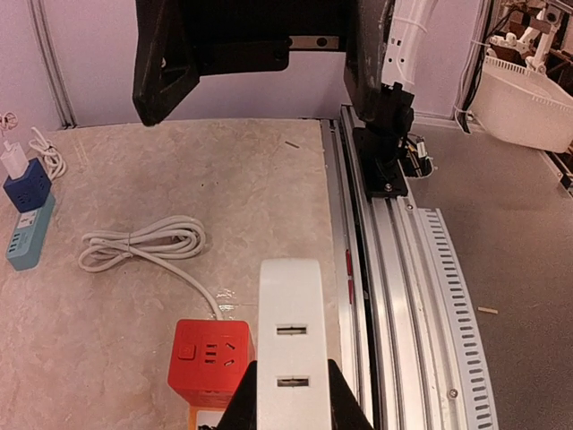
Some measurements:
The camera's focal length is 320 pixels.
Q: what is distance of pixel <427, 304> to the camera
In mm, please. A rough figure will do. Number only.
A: 342
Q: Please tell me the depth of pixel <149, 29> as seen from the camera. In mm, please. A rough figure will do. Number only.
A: 103
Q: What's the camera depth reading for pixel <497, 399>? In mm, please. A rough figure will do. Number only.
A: 250
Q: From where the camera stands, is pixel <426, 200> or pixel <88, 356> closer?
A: pixel <88, 356>
